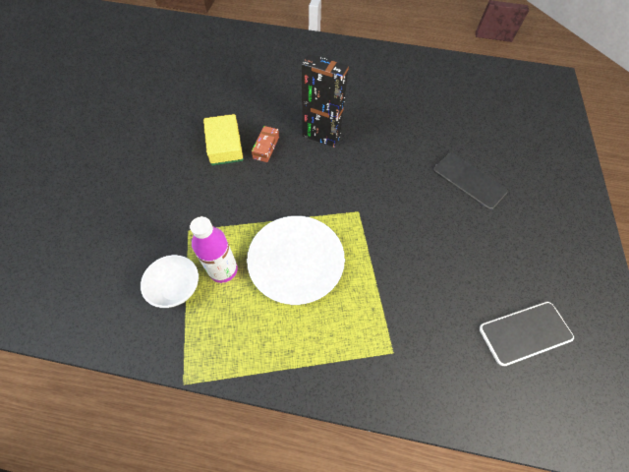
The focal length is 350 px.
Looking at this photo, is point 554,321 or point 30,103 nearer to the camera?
point 554,321

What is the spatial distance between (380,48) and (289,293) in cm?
79.5

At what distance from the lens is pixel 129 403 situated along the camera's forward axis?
1331mm

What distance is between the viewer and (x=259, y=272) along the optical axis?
0.645 m

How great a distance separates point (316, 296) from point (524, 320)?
14.84 inches

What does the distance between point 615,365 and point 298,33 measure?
3.601 feet

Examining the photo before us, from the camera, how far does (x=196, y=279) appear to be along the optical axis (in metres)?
0.612

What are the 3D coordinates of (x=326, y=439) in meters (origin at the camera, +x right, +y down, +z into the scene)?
(0.046, 0.759, 1.293)

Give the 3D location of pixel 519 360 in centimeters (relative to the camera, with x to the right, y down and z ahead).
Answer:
(35.1, 21.3, 59.1)

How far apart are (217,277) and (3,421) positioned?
134.0 centimetres

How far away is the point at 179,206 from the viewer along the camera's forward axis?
28.75 inches

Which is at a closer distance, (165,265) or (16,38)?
(165,265)

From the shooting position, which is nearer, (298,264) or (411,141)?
(298,264)

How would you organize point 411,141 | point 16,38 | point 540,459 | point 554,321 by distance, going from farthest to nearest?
point 16,38
point 411,141
point 554,321
point 540,459

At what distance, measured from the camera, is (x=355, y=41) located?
1026 mm

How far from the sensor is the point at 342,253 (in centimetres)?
66.1

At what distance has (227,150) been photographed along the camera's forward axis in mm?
757

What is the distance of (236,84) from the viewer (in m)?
0.921

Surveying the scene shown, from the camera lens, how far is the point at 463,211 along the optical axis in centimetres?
74.4

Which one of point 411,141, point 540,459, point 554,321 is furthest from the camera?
point 411,141

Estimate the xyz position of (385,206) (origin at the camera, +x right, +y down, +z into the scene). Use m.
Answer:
(0.153, -0.062, 0.744)

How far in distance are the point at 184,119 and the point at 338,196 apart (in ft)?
1.428

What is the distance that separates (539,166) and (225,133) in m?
0.732
